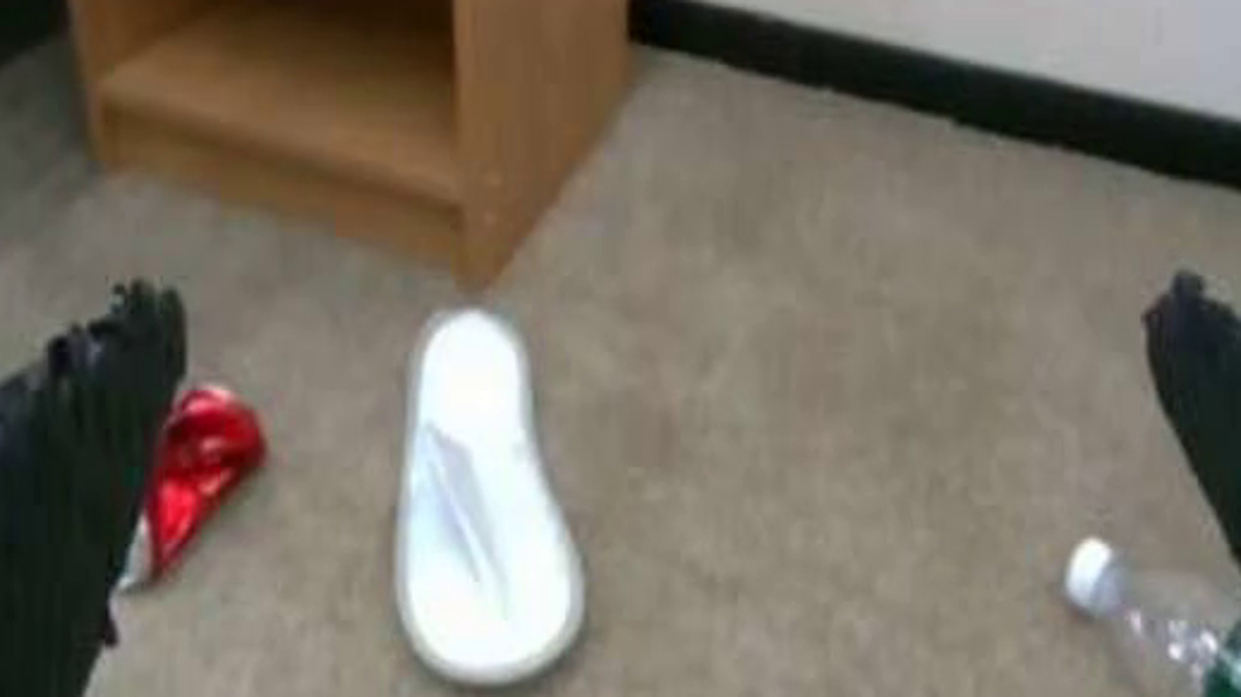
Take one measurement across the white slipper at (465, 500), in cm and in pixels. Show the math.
True span ≈ 9.4 cm
Opposite edges: (398, 517), (547, 480)
Apparent span = √((547 − 398)² + (517 − 480)²) = 154 px
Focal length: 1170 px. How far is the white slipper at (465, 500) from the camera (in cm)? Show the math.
Depth = focal length × true span ÷ apparent span = 1170 × 9.4 ÷ 154 = 71.4 cm
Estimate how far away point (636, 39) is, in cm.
120.4
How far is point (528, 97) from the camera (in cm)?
93.8
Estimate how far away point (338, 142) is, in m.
0.940
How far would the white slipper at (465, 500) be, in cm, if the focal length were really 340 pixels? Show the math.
Depth = focal length × true span ÷ apparent span = 340 × 9.4 ÷ 154 = 20.8 cm
